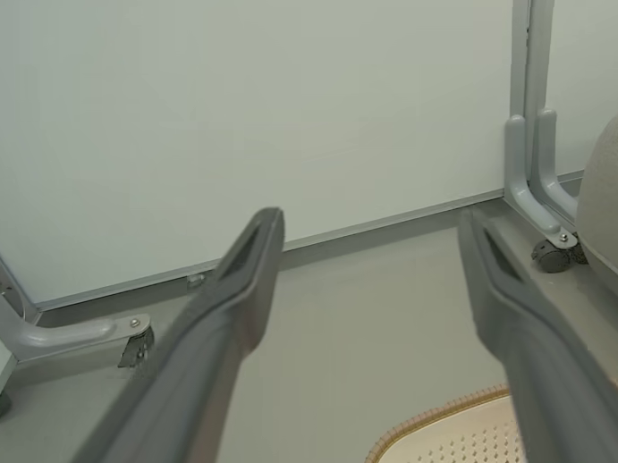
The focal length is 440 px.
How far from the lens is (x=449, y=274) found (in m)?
0.806

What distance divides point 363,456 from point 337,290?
32.1 cm

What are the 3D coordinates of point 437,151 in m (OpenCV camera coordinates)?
(0.245, -0.152, 0.806)

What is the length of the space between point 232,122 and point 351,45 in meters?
0.229

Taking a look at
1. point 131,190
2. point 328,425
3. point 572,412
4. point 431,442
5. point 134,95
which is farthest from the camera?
point 131,190

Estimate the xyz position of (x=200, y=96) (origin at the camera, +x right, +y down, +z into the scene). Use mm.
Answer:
(-169, -213, 699)

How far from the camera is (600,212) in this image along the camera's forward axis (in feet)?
1.908

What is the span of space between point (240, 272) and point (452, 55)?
0.743 metres

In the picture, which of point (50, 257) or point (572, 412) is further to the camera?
point (50, 257)

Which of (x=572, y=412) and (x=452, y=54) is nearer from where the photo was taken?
(x=572, y=412)

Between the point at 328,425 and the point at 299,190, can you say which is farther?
the point at 299,190

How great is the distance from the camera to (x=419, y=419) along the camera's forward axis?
1.422ft

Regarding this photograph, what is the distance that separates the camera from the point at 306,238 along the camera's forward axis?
86.6 cm

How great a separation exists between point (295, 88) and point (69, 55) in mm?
329

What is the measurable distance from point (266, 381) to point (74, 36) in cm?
57.8

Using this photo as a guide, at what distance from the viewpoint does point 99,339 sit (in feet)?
2.482

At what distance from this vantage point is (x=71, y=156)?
0.723 m

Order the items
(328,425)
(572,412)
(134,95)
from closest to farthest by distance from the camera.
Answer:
(572,412) < (328,425) < (134,95)

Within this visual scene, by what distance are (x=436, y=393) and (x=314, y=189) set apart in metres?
0.401

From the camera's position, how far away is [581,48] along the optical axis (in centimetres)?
73.1

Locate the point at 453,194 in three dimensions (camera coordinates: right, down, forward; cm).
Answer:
(29.4, -7.5, 86.2)

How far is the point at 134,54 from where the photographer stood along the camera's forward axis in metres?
0.655

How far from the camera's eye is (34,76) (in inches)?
25.70
